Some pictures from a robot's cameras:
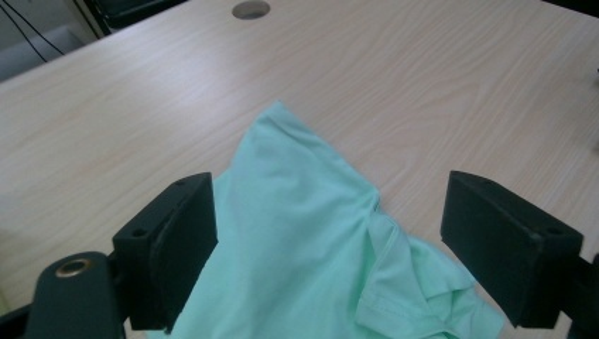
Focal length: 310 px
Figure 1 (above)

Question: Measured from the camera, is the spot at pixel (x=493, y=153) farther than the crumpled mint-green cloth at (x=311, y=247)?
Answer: yep

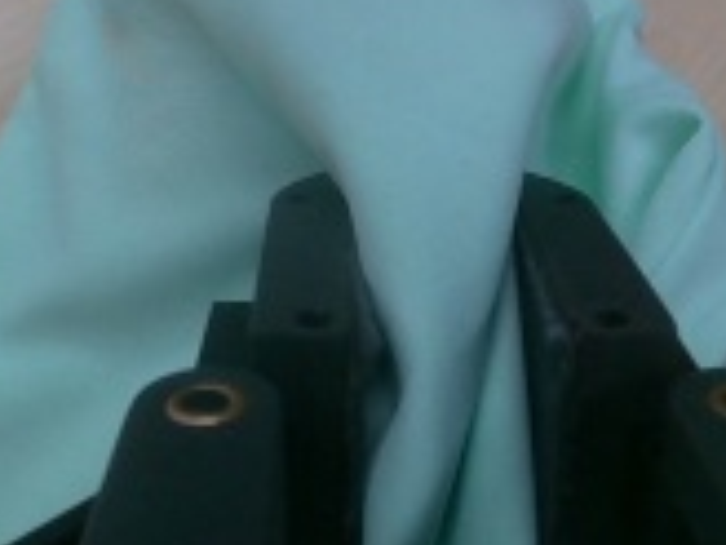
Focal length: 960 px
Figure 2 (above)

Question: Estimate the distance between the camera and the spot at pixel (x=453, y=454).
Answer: 3 in

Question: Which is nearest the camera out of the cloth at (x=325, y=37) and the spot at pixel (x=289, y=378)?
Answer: the spot at pixel (x=289, y=378)

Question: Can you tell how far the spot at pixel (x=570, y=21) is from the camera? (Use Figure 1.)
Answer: 13 in

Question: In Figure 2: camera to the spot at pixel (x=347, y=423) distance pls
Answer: 3 in

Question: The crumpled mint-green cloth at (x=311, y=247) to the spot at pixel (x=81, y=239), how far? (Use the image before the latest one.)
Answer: 7 in

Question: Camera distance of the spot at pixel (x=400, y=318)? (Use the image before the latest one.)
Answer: 6 in

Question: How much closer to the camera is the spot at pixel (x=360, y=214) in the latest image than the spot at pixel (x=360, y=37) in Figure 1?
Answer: 10 in

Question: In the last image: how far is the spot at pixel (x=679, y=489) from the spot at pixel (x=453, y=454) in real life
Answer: 1 in

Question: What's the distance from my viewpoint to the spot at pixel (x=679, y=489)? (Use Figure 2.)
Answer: 3 in

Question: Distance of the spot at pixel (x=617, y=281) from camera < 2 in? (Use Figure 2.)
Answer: nope

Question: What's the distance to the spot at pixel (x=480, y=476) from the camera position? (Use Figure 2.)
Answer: 4 in

